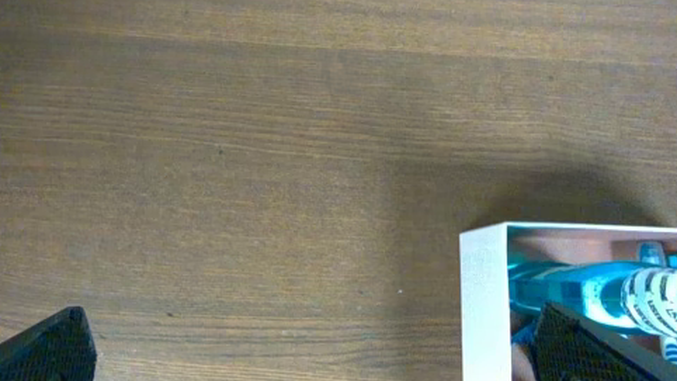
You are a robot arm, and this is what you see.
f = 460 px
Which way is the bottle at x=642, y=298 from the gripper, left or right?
Looks like right.

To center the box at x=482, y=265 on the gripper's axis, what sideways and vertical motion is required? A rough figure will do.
The in-plane displacement from the gripper axis to the box at x=482, y=265 amounts to 0.12 m to the right and 0.13 m down.

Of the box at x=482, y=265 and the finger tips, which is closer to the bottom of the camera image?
The finger tips are closer to the bottom edge than the box at x=482, y=265.

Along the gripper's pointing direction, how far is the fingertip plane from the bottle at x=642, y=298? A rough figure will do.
Looks like 0.10 m.

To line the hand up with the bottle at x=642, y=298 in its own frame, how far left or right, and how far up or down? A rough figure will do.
You'd move 0.16 m to the right and 0.09 m down.

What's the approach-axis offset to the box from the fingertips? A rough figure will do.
Around 0.19 m forward.

